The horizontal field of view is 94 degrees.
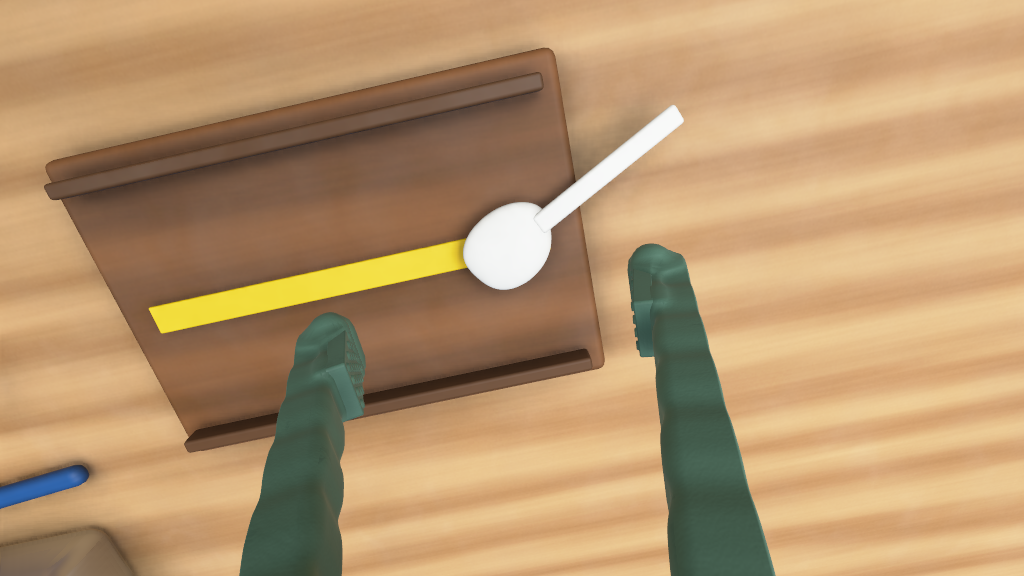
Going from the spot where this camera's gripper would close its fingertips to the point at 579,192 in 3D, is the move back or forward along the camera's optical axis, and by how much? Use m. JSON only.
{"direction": "forward", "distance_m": 0.070}

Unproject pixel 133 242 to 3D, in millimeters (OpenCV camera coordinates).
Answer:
(-198, -24, 251)

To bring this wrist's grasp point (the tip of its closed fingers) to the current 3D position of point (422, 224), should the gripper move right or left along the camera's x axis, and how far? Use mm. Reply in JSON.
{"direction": "left", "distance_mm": 41}

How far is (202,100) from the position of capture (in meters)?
0.248

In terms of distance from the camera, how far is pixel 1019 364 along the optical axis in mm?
324

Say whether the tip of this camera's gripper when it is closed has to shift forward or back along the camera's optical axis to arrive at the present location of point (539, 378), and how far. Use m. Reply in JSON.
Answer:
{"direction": "forward", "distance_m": 0.098}

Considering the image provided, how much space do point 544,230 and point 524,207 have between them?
0.016 metres

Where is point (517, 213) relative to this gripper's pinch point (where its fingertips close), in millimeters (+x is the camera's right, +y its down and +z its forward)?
(9, -45, 70)

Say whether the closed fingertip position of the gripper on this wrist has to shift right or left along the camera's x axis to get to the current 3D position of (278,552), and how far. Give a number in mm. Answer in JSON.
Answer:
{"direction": "left", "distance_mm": 31}

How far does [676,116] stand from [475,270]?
12.6 cm

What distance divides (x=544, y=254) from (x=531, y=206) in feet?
0.085

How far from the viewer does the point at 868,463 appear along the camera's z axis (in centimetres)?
34.7

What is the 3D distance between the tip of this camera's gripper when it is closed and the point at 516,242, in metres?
0.079

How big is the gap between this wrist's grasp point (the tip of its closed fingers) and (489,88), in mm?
109

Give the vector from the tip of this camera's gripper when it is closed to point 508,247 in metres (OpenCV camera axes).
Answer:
(0.005, -0.028, 0.073)

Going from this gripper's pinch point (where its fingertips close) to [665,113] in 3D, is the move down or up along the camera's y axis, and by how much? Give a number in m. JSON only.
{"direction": "up", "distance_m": 0.093}

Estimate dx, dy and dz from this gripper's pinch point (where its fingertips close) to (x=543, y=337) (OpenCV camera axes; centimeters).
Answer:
(2.5, 2.1, 10.6)

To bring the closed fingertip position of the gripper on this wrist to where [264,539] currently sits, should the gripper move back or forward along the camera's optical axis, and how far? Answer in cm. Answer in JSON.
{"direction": "back", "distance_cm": 9.3}

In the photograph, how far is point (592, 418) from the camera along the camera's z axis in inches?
12.75

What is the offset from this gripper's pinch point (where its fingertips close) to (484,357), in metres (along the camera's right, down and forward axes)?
(-0.009, 0.033, 0.109)
